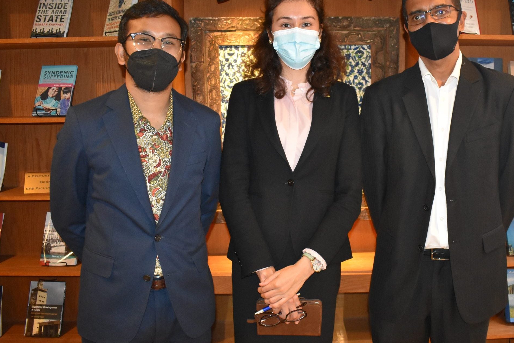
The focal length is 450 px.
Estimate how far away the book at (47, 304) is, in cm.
292.8
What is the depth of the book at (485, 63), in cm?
305.5
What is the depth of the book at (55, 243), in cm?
287.3
